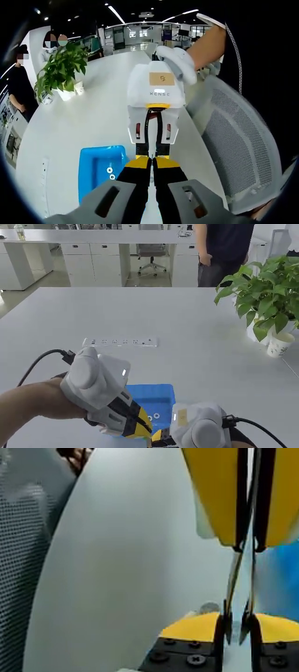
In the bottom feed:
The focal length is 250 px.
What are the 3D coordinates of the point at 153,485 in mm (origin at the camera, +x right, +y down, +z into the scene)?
(2, -85, 278)

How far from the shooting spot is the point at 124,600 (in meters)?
0.198

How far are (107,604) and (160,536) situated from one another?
8.0cm

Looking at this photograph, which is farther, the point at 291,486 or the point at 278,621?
the point at 278,621

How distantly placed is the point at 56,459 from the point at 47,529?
0.091 meters

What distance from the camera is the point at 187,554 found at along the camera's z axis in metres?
0.214

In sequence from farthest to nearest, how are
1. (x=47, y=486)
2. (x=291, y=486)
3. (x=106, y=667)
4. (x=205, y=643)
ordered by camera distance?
(x=47, y=486) > (x=106, y=667) > (x=205, y=643) > (x=291, y=486)

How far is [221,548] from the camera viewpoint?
210mm

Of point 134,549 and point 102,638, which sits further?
point 134,549

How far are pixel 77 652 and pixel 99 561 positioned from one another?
0.086 m

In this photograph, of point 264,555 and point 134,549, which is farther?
point 134,549

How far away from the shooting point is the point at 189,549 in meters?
0.216

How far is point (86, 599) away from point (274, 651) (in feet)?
0.531

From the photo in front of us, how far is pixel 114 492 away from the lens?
28.2 centimetres

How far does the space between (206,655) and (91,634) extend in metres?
0.128

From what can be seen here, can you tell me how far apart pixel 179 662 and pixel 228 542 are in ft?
0.145

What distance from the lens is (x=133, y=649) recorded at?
0.570ft

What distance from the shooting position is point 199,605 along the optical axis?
184 mm

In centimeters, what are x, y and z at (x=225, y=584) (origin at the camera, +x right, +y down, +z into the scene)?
(5.9, 2.0, 18.9)

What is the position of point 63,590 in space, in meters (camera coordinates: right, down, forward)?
(-0.080, 0.030, 0.215)

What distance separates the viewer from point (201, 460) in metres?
0.054

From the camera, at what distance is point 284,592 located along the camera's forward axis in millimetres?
172

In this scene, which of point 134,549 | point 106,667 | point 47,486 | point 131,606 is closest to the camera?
point 106,667
